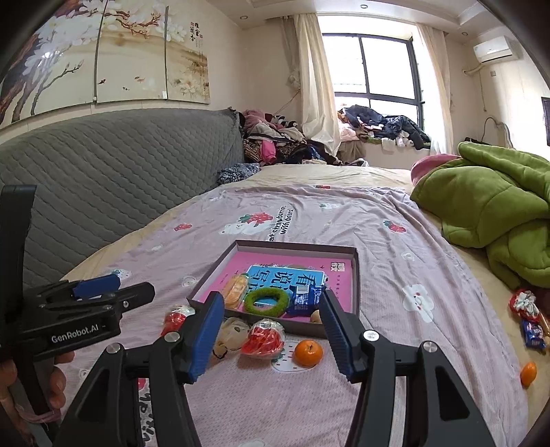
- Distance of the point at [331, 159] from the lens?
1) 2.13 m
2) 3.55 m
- 1
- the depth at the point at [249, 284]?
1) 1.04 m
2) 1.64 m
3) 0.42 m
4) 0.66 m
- 3
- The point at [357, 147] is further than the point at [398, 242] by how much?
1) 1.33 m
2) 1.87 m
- 2
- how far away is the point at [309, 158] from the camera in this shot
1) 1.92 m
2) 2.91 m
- 1
